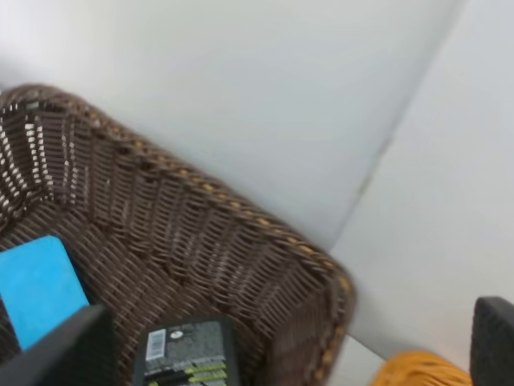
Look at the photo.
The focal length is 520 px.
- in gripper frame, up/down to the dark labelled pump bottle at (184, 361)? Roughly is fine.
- down 155 millimeters
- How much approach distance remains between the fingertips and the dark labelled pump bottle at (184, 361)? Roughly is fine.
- 175 millimeters
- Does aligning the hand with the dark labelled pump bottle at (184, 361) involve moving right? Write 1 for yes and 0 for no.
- 0
